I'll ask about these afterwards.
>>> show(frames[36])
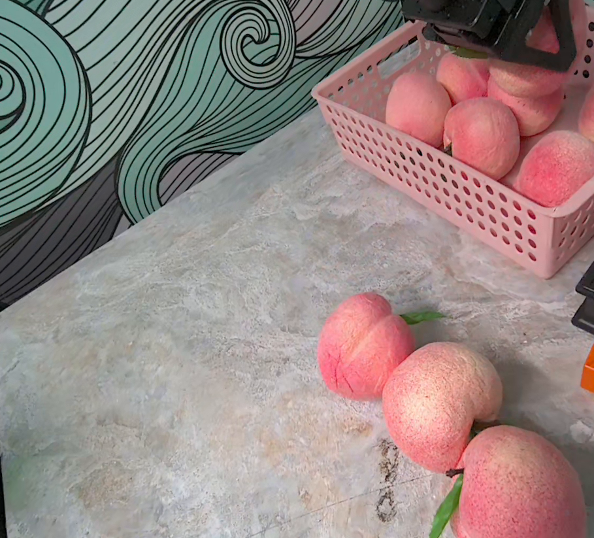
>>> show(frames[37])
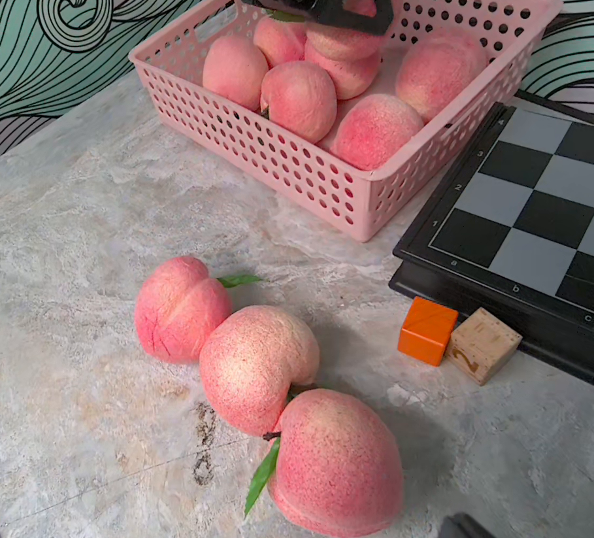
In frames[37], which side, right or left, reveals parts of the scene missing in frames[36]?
right
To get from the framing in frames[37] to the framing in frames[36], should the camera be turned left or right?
left
